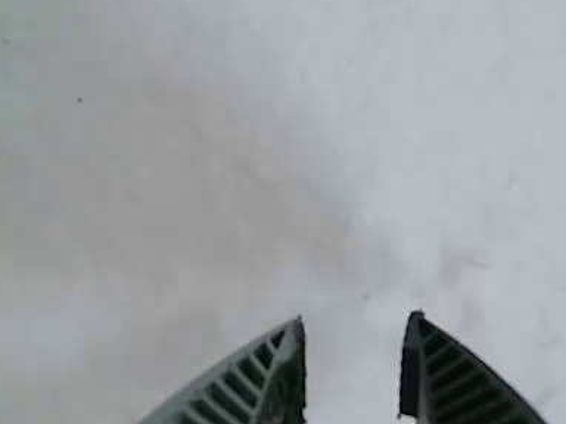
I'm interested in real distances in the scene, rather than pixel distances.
Q1. Give me the direct distance from point (100, 122) to point (551, 321). Reply in plain English.
A1. My estimate is 104 mm.

Q2. Give me the direct distance from point (187, 125) to point (47, 208). Reply in plain English.
A2. My estimate is 34 mm.

Q3. Give me the direct distance from point (325, 296) to point (111, 30). Reply in plain English.
A3. My estimate is 71 mm.

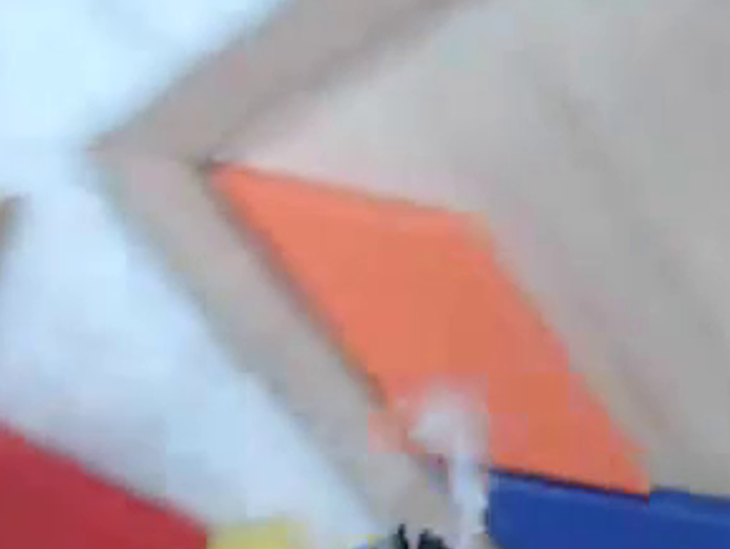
Q4. Give me the direct distance from point (348, 300) to point (26, 283). Reply in plain English.
A4. My estimate is 49 mm.

Q5. Give me the direct distance from point (54, 134) to point (537, 482). Reply in plain English.
A5. My estimate is 86 mm.

Q6. Give me the direct distance from point (512, 454) to point (690, 245). Reply in plain English.
A6. My estimate is 41 mm.

